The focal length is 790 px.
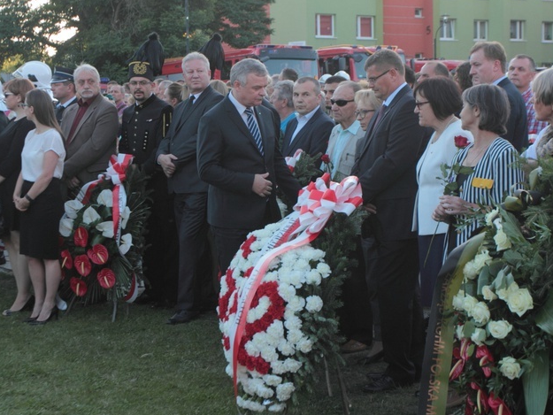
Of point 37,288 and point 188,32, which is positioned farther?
point 188,32

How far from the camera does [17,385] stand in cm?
539

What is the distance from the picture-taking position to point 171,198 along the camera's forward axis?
7740 mm

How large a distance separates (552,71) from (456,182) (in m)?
0.82

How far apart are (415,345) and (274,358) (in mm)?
1710

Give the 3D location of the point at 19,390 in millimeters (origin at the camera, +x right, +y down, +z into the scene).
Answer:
(-1695, 1210, 5274)

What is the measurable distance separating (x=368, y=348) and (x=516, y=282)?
3067mm

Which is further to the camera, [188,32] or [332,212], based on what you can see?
[188,32]

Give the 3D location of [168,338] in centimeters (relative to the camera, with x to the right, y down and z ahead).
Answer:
(-88, 107, 650)

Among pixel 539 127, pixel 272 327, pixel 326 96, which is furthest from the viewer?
pixel 326 96

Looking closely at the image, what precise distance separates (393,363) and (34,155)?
12.1 ft

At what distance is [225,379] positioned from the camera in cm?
543

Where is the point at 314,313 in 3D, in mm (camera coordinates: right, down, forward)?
(197, 550, 4110)

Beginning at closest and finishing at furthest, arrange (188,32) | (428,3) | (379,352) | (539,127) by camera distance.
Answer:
(379,352)
(539,127)
(188,32)
(428,3)

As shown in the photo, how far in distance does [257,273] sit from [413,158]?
1.51m

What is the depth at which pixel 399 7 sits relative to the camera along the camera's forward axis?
158 feet

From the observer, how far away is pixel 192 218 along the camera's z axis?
23.2 feet

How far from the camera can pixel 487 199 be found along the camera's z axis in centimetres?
424

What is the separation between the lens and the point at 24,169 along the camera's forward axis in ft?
23.1

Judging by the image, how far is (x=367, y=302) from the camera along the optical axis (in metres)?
6.22

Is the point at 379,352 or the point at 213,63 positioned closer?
the point at 379,352

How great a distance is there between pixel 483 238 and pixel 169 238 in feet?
15.6

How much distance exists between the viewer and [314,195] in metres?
4.42
